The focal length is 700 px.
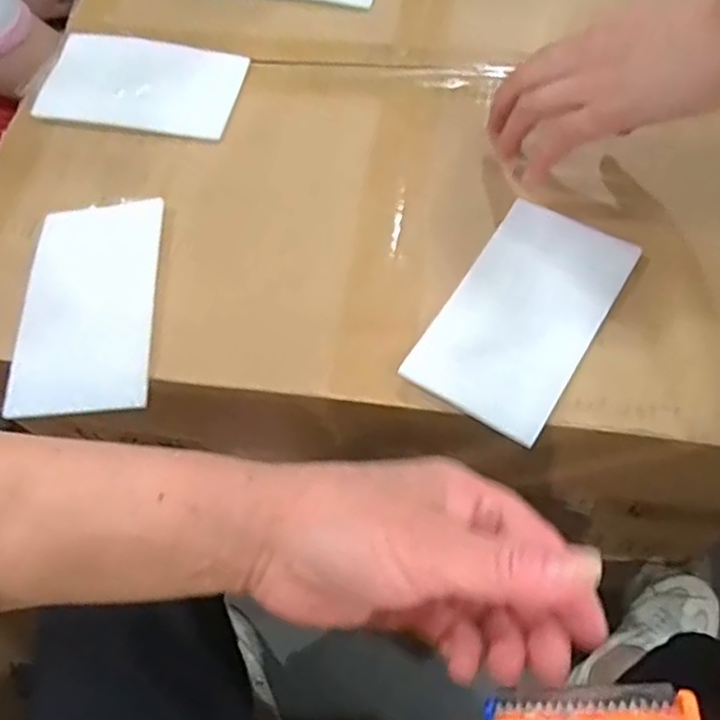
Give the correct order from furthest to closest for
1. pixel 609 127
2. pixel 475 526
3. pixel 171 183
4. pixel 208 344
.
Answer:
pixel 171 183, pixel 208 344, pixel 609 127, pixel 475 526

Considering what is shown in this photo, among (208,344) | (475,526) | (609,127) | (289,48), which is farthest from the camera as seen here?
(289,48)

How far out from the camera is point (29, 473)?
0.237 meters

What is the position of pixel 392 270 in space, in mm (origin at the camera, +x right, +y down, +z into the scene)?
(20, -55, 422)

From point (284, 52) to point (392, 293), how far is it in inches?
9.17

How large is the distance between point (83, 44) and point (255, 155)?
0.542ft

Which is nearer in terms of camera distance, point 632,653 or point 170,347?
point 170,347

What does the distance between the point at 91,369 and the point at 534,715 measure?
337 millimetres

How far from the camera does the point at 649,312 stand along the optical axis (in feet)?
1.268

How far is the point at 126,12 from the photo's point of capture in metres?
0.547

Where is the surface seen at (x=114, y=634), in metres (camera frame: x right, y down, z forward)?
(-0.169, 0.188, 0.492)

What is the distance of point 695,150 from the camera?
0.440 metres

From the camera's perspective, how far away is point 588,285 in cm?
39.5

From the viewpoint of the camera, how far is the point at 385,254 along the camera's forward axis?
0.431 m

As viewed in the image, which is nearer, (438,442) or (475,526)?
(475,526)

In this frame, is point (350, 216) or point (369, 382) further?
point (350, 216)

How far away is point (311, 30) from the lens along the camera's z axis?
1.746ft

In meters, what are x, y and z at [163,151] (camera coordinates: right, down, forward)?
(-0.136, -0.145, 0.483)

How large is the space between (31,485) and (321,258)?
0.769 feet

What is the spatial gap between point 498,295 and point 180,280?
0.621ft

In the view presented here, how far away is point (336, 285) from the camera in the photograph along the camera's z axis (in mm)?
418

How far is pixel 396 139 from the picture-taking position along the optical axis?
463mm

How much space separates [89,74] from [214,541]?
1.320ft
